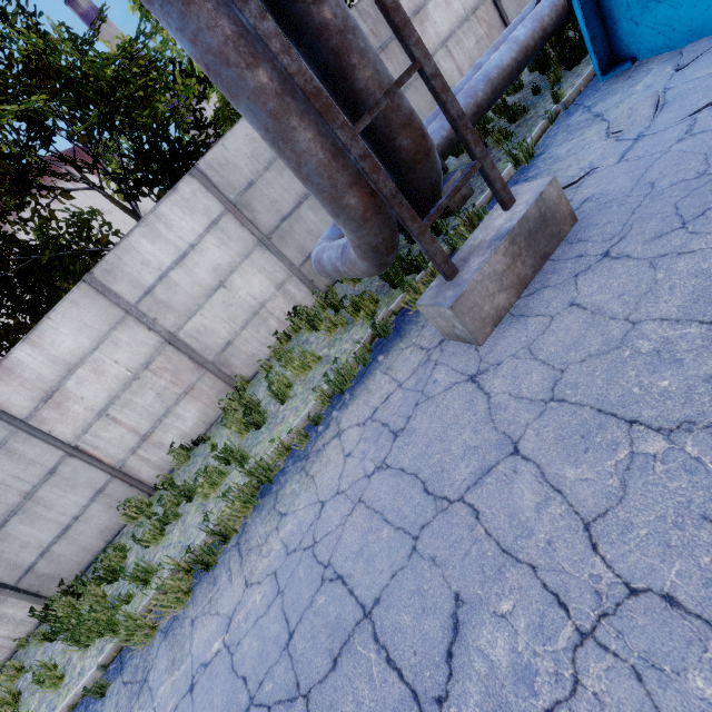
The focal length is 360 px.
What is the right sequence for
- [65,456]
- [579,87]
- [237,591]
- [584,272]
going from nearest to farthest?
[584,272], [237,591], [579,87], [65,456]

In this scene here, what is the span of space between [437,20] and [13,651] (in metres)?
16.9

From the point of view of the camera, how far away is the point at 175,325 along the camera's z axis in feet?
24.6

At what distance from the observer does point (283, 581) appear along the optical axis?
11.0 ft

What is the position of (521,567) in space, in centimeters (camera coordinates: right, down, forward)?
(96, 123, 207)

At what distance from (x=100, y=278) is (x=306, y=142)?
5.72 metres

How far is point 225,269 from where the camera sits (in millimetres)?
7684

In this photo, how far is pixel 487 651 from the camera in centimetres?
192

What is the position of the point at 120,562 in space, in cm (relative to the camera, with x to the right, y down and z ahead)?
(-422, 370, 639)

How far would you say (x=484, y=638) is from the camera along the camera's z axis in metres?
1.97

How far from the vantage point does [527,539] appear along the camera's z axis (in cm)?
214

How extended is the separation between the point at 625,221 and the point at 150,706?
649cm

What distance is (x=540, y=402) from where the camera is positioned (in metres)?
2.69

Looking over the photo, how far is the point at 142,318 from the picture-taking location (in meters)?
7.18

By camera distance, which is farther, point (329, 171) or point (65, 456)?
point (65, 456)

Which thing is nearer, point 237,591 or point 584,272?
point 584,272

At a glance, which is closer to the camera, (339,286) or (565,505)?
(565,505)

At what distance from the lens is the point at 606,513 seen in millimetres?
1954

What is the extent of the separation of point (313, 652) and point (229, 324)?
21.4 ft

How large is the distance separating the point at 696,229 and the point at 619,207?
0.91 meters

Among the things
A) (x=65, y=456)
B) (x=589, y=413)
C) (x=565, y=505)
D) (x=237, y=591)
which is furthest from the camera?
(x=65, y=456)

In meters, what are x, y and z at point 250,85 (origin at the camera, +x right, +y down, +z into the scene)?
(-0.89, -2.29, 3.01)

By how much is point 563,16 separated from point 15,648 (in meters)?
16.3
